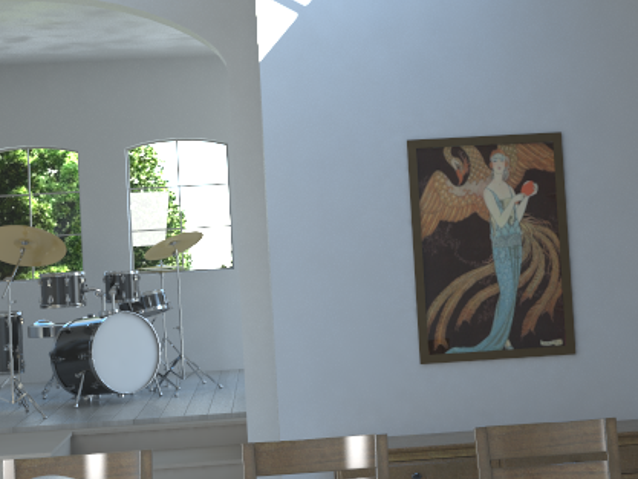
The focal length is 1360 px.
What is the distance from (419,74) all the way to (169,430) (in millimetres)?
3795

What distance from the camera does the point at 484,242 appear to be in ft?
20.9

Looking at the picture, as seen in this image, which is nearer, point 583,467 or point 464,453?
point 583,467

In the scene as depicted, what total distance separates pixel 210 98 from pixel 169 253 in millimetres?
2168

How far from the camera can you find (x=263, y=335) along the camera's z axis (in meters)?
7.58

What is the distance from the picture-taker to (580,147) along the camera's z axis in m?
6.39

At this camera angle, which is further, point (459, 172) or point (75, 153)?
point (75, 153)

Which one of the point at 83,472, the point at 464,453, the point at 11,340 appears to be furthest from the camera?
the point at 11,340

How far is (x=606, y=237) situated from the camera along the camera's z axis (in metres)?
6.39

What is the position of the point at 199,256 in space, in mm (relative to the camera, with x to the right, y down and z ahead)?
(-1119, 154, 12825)

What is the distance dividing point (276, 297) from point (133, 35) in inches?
218

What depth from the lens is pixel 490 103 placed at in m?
6.37

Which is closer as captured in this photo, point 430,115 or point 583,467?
point 583,467

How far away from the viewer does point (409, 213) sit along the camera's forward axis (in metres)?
6.35

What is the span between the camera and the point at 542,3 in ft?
20.9

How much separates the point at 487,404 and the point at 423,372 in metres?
0.34

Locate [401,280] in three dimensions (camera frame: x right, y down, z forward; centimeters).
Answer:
(39, 19, 634)

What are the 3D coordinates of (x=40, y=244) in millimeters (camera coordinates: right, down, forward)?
(-2074, 30, 10205)

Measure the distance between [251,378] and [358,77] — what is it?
2046 mm

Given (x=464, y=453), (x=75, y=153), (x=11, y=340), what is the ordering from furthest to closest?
1. (x=75, y=153)
2. (x=11, y=340)
3. (x=464, y=453)

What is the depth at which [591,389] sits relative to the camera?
6382 millimetres

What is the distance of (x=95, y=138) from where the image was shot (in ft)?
41.6

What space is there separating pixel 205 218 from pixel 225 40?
17.5 feet
